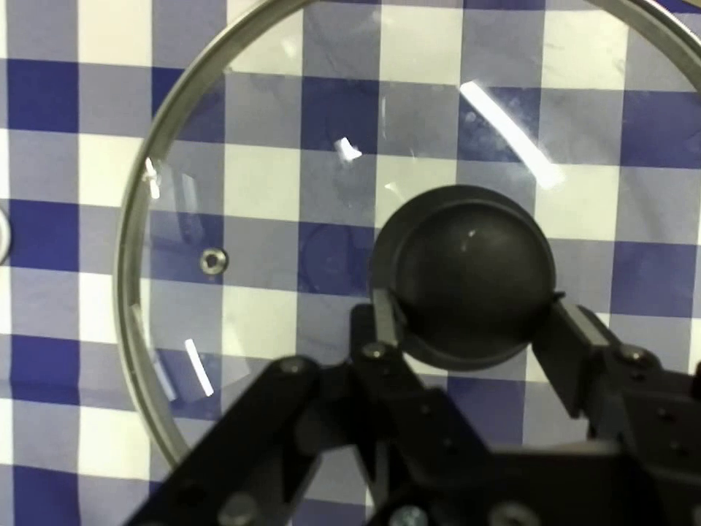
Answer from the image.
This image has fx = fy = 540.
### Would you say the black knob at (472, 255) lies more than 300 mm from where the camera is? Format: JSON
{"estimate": false}

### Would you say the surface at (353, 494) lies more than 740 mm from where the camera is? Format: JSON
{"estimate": false}

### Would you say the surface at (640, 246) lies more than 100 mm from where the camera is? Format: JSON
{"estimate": true}

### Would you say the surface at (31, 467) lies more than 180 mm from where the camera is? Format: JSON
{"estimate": true}

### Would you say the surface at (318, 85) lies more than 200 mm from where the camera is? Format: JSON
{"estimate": true}

